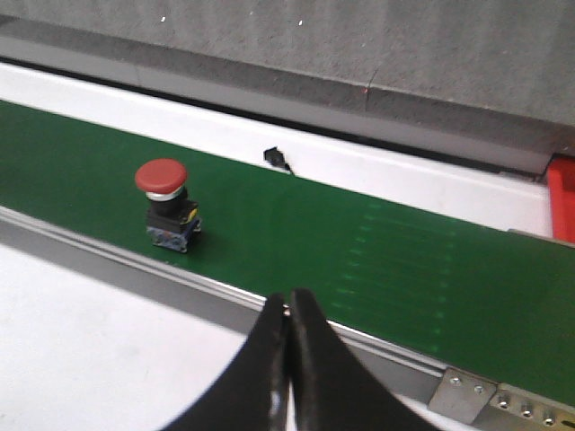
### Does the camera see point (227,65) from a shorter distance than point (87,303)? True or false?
false

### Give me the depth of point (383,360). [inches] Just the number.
13.2

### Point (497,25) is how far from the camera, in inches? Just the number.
26.0

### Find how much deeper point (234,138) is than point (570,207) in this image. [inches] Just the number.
3.8

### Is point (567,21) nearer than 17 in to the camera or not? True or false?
false

